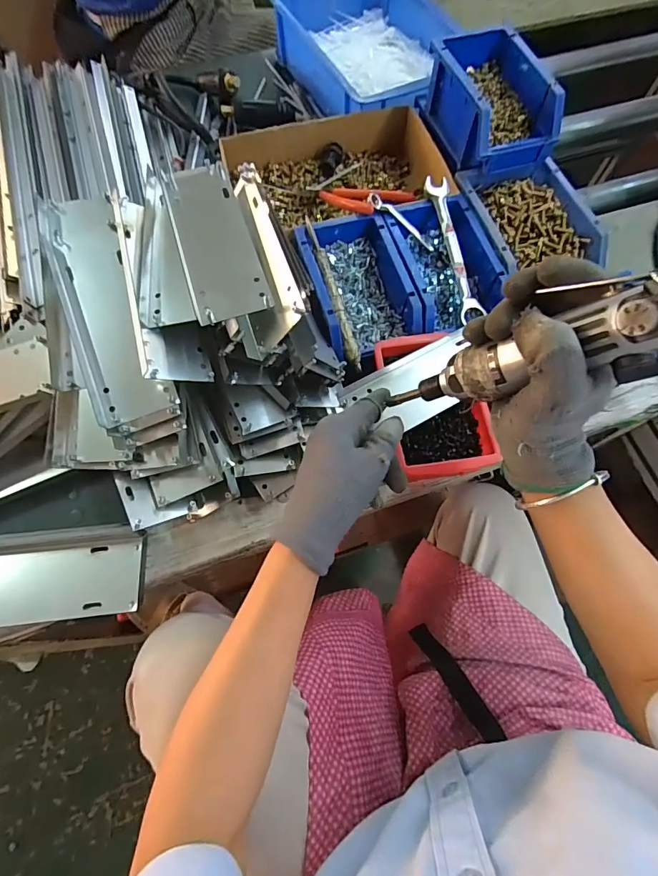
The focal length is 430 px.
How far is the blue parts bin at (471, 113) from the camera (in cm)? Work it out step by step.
Edges: (495, 28), (494, 172)
Actual size ~ 17.0 cm
Size in pixels = sqrt((495 - 494)**2 + (172 - 28)**2) = 144 px
Distance from the camera = focal length * actual size / size in pixels = 430 * 17.0 / 144 = 50.8 cm
